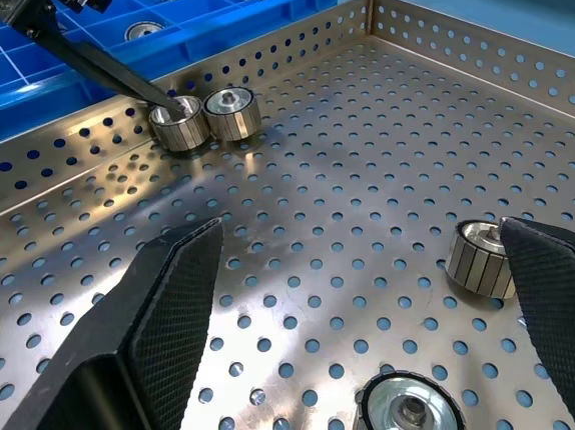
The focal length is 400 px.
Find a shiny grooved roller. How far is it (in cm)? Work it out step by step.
Pixel: (178, 135)
Opposite edges: (156, 136), (203, 114)
Size in the image = √((203 - 156)² + (136 - 114)²) = 52 px
True size ≈ 3.4 cm
Depth = focal length · true size / size in the image = 400 · 3.4 / 52 = 26.2 cm
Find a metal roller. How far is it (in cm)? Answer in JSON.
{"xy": [477, 265], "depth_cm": 16.9}
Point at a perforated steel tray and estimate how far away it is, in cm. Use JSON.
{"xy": [415, 120], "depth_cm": 28.3}
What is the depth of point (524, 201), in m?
0.225
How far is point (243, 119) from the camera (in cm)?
26.1
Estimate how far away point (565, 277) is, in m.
0.075
